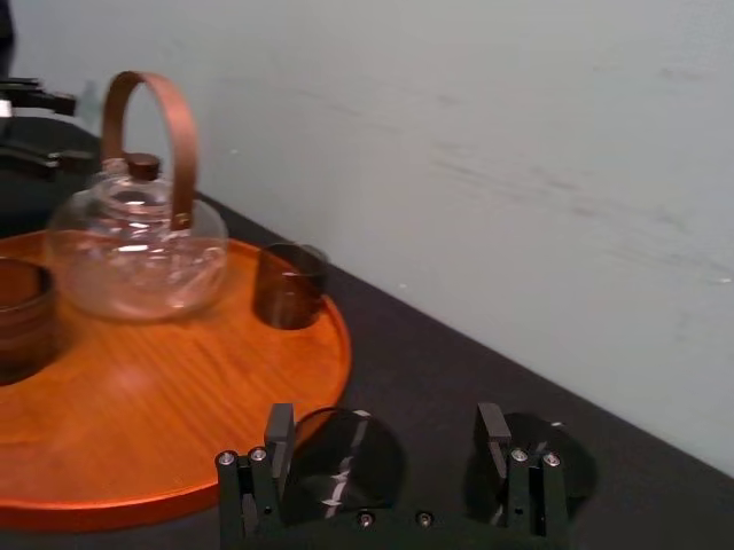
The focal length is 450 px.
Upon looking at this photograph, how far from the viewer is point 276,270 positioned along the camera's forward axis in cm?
39.4

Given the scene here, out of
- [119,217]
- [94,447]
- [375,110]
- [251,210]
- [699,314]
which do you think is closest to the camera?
[94,447]

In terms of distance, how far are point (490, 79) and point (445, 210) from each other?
133mm

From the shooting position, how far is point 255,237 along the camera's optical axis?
0.586 m

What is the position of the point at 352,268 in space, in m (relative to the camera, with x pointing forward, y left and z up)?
(0.568, 0.021, 0.017)

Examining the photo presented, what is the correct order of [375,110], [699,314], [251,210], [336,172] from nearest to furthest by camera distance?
[699,314] < [375,110] < [336,172] < [251,210]

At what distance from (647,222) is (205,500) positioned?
1.317 ft

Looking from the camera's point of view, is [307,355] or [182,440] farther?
[307,355]

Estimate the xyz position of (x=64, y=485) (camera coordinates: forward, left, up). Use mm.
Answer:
(243, 165, -111)

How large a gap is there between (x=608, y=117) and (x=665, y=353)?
22.0 centimetres

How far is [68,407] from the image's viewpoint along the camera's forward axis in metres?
0.286

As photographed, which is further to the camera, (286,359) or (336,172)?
(336,172)

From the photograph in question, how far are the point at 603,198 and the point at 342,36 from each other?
32.2cm

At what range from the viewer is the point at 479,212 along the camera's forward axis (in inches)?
18.31

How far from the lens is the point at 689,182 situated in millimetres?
367

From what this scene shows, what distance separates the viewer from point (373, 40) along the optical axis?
1.558 ft

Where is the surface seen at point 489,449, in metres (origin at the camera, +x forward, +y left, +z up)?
(0.158, -0.042, -0.059)

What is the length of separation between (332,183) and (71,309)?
0.306 meters

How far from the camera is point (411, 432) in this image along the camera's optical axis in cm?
34.6

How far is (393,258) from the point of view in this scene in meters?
0.533

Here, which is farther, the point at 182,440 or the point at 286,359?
the point at 286,359

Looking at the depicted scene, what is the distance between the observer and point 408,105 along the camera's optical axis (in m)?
0.473

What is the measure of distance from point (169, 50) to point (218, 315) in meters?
0.452
